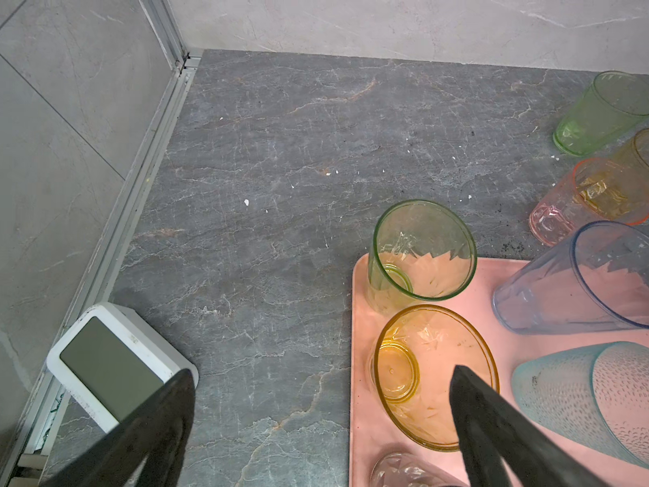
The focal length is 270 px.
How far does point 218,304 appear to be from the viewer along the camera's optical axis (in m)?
0.346

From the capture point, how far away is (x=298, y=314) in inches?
13.46

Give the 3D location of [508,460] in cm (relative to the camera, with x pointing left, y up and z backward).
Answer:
(-4.5, -5.0, -7.0)

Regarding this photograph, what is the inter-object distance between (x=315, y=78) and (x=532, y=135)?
1.284ft

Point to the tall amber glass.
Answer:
[418, 358]

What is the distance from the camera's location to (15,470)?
311mm

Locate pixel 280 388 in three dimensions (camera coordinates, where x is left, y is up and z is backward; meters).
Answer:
(0.049, -0.151, -0.311)

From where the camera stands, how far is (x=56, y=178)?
35.2cm

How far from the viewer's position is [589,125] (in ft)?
1.279

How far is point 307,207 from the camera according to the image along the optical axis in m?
0.398

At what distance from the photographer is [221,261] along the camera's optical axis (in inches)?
14.45

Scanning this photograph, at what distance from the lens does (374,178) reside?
41.8 centimetres

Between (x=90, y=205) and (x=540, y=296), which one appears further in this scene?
(x=90, y=205)

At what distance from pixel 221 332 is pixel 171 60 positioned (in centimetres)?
54.4

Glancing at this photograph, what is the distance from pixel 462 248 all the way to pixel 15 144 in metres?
0.483

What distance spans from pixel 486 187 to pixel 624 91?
230 millimetres

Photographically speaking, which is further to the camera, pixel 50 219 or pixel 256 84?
pixel 256 84

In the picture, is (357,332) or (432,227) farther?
(357,332)
